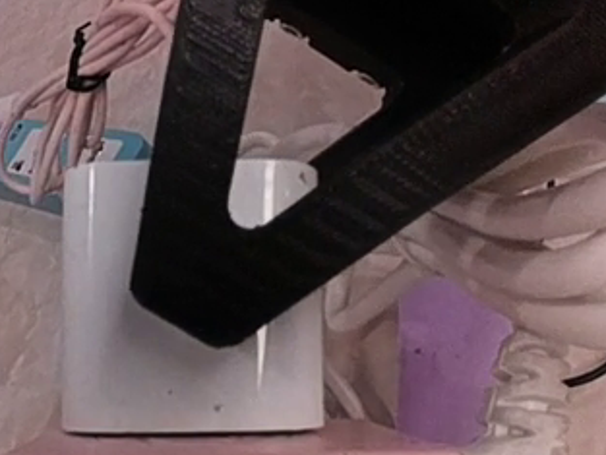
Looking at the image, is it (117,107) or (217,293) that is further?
(117,107)

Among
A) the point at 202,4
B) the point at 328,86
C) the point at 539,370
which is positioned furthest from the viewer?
the point at 328,86

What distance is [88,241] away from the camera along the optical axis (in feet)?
0.330

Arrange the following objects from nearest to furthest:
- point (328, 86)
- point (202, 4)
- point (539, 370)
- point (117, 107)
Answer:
1. point (202, 4)
2. point (539, 370)
3. point (328, 86)
4. point (117, 107)

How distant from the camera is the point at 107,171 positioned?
10.2 centimetres

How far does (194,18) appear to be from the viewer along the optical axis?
0.085 meters

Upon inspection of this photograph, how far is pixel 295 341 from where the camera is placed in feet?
0.332

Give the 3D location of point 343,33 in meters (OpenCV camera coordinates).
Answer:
(0.008, -0.034, 0.118)

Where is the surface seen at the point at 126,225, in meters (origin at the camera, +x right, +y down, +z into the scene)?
(-0.026, -0.001, 0.101)

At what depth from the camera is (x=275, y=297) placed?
0.089 meters

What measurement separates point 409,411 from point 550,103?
192 millimetres

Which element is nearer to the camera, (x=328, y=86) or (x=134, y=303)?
(x=134, y=303)

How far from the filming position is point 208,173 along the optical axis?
8.8 centimetres

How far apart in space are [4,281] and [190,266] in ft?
1.146

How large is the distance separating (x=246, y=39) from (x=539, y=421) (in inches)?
3.03

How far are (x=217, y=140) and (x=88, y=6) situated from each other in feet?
1.644

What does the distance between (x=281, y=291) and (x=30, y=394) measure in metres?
0.304

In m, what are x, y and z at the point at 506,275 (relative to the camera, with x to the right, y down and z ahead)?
(0.033, 0.007, 0.107)

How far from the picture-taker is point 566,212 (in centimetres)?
9.6

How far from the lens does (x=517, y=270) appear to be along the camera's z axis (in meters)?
0.105

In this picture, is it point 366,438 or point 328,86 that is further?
point 328,86

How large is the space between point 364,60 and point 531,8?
39 mm

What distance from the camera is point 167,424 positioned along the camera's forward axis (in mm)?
95
